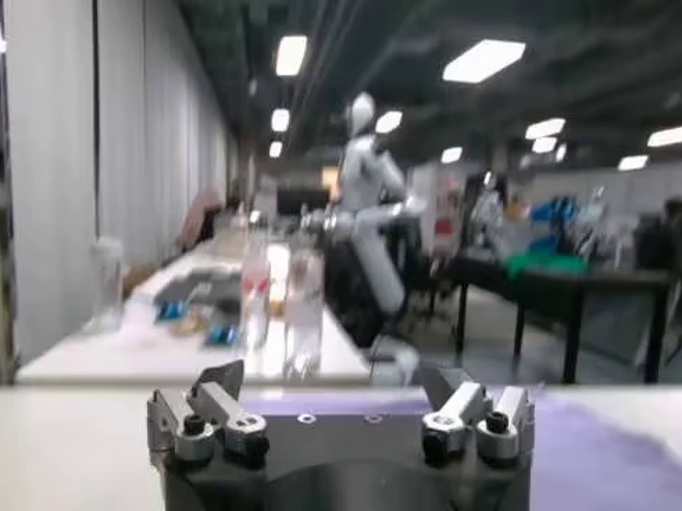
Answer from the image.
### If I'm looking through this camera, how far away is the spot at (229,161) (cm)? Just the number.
455.1

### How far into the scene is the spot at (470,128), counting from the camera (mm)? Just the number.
4719

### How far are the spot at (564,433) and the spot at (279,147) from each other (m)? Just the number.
4.307

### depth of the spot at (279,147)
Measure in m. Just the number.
4.520

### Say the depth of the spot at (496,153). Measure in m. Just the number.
4.656

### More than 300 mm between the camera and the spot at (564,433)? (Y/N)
Y

